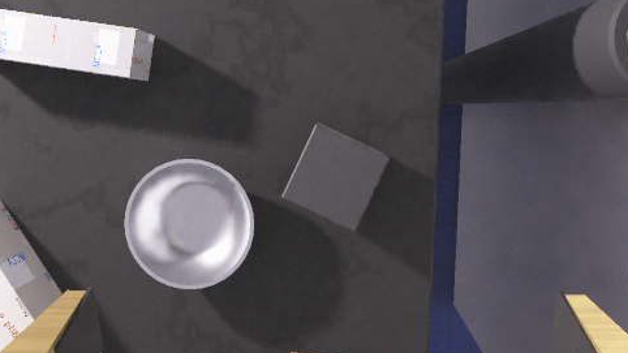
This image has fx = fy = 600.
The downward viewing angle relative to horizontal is 83°.
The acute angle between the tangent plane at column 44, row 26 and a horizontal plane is 0°.
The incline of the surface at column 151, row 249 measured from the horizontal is 56°.
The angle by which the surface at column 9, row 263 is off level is 90°.
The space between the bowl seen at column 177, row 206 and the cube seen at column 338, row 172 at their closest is 1.0 in.
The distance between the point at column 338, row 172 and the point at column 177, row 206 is 5.5 in.
